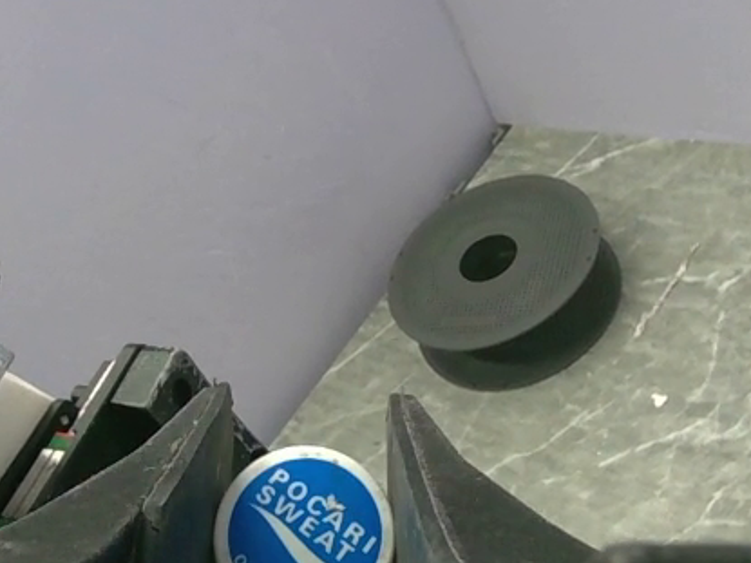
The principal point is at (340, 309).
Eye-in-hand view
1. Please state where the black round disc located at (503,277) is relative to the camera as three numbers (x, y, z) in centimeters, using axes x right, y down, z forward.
(14.0, -2.7, 67.3)
